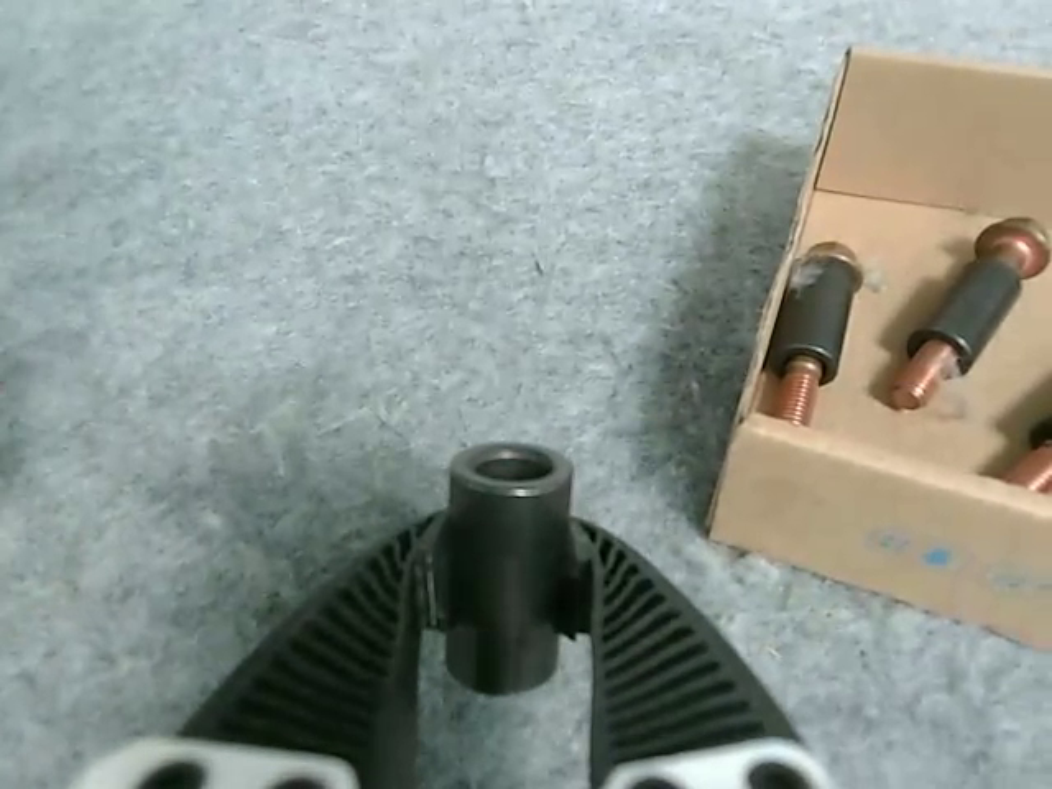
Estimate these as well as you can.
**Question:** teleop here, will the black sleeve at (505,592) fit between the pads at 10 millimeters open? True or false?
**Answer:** false

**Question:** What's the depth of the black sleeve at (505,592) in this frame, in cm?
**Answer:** around 11.4 centimeters

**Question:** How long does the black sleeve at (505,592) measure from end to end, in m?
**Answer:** around 0.040 meters

